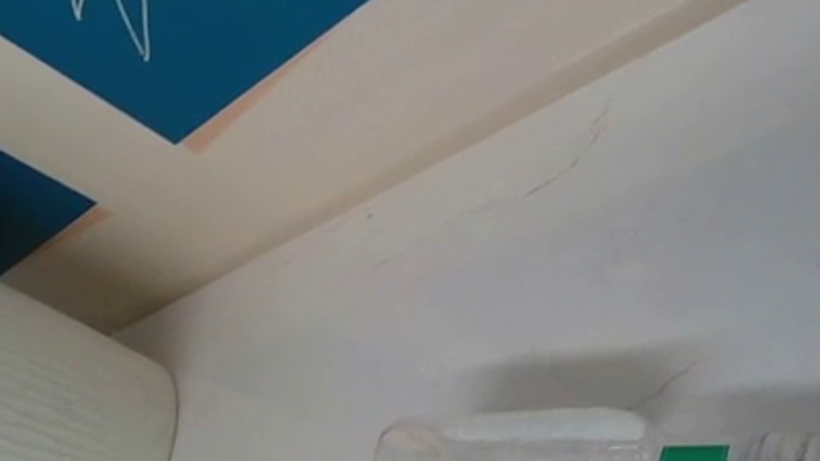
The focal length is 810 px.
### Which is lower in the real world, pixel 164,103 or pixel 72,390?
pixel 72,390

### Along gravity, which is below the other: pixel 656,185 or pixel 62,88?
pixel 656,185

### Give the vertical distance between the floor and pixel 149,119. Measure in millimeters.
154

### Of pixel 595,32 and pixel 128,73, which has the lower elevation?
pixel 595,32

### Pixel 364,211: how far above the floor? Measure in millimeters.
0

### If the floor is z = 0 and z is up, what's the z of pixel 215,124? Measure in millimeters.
120

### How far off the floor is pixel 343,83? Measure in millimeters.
91

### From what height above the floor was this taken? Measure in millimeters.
322

